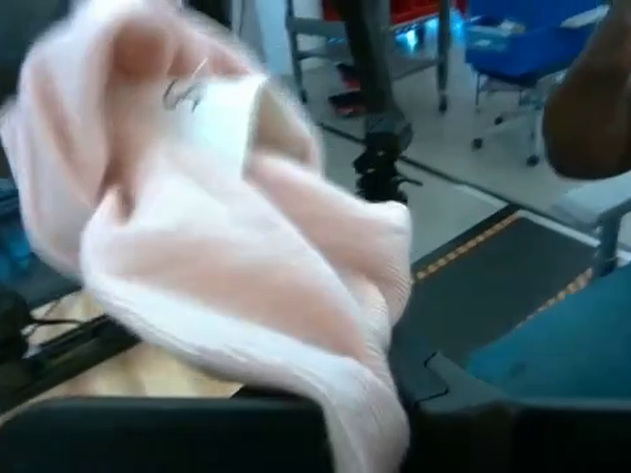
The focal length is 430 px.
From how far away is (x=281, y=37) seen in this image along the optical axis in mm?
3488

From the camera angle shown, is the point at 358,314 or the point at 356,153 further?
the point at 356,153

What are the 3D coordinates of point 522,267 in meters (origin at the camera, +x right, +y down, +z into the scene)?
(0.848, 0.127, 1.752)

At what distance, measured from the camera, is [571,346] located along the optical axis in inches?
27.49

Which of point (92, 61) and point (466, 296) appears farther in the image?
point (466, 296)

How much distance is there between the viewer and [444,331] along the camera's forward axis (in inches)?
60.44

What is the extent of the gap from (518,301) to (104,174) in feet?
5.698

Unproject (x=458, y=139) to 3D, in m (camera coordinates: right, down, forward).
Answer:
(0.933, -0.632, 2.805)

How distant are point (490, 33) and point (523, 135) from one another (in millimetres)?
904

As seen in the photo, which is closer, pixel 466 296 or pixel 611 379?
pixel 611 379

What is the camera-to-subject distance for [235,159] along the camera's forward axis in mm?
82

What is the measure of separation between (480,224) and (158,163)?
6.908ft

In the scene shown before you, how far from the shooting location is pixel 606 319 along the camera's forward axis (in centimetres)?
70.6

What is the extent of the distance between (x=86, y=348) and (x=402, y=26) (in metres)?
3.219

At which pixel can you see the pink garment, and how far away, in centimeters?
(237, 250), 7.5 centimeters

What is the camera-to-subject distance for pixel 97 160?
85 millimetres

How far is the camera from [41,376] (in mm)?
533

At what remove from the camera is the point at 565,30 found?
1.895 m
